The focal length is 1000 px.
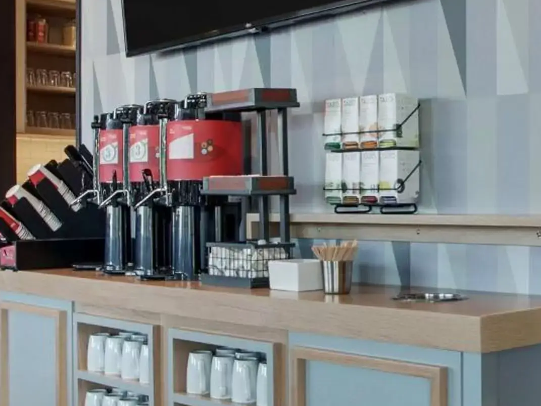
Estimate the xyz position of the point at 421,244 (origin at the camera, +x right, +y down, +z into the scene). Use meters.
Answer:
(0.44, 0.12, 2.87)

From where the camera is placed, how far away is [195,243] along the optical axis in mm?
3301

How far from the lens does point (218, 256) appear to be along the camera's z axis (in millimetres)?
2964

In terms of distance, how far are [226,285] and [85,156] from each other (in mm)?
1338

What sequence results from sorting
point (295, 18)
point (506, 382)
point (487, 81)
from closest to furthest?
point (506, 382) < point (487, 81) < point (295, 18)

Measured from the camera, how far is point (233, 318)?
267 centimetres

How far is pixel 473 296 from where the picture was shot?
252cm

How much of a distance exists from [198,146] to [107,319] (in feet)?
2.00

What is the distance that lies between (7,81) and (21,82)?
1728mm

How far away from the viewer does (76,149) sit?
4.05 meters

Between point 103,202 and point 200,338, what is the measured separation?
1068mm

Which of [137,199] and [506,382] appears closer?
[506,382]

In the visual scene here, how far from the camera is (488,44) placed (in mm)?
2655

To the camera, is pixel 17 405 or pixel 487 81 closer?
pixel 487 81

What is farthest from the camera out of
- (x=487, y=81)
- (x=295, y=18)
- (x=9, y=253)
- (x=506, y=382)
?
(x=9, y=253)

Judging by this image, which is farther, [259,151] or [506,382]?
[259,151]

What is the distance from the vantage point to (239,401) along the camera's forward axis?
8.90 feet

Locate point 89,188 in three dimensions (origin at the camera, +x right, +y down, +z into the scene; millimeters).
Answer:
(-688, -59, 4006)

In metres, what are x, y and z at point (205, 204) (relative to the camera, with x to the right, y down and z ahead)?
(-0.21, 0.00, 3.38)

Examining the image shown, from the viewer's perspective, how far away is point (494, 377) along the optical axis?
2077mm

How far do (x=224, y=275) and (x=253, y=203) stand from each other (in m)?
0.58

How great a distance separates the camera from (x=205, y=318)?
2786 millimetres

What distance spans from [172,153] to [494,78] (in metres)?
1.15
